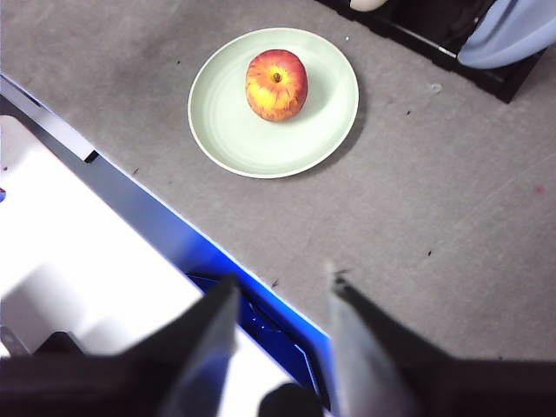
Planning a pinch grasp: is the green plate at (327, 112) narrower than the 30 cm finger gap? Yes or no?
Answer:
yes
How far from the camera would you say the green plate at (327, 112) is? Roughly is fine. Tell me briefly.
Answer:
It's about 46 cm away.
